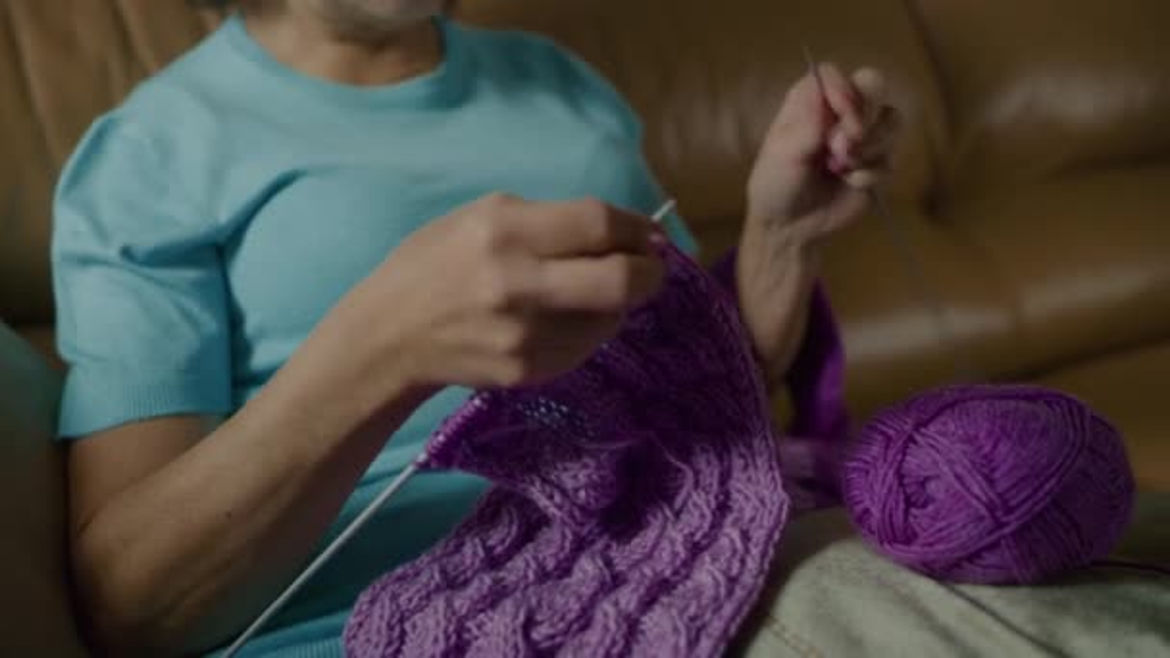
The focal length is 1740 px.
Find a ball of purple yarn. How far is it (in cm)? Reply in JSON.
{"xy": [990, 485], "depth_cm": 97.2}
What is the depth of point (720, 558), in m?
0.97
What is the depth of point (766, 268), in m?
1.21
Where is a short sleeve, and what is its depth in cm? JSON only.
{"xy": [137, 289], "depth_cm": 110.3}
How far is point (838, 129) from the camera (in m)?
1.13
